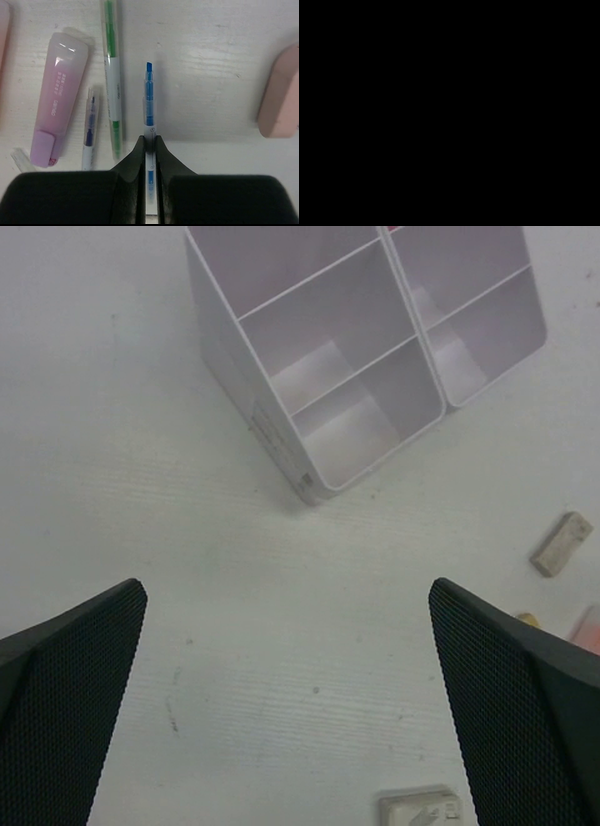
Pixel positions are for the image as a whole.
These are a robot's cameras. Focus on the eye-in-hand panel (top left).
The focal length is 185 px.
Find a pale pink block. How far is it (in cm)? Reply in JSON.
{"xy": [280, 98], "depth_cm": 11.5}
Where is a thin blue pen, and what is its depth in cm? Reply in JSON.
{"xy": [148, 100], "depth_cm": 13.0}
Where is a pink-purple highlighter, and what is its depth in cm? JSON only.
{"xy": [56, 98], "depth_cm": 12.7}
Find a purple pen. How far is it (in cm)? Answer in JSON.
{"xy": [90, 123], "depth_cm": 14.7}
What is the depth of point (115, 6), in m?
0.107
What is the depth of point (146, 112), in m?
0.135
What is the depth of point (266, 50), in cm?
11.8
